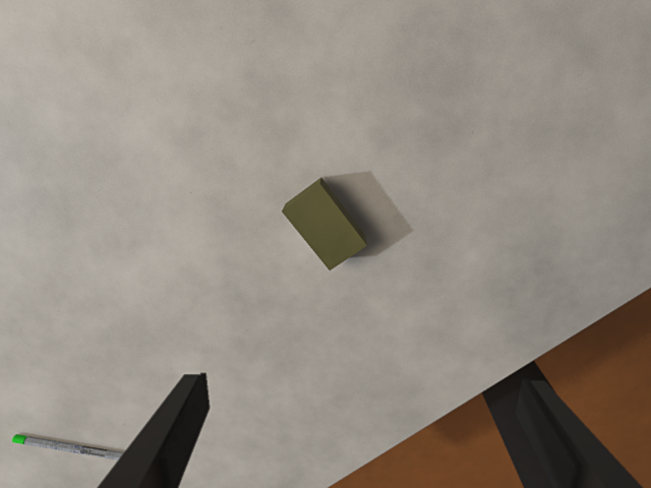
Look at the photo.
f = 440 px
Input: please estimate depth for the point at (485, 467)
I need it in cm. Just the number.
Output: 123.4
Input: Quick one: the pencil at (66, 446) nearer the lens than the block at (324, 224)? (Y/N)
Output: N
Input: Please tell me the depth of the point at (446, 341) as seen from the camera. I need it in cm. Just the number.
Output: 38.8
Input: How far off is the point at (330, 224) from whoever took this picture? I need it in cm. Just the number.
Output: 33.1
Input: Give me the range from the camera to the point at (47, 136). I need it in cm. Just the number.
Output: 34.0
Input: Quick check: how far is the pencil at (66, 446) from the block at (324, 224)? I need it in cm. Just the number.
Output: 34.9
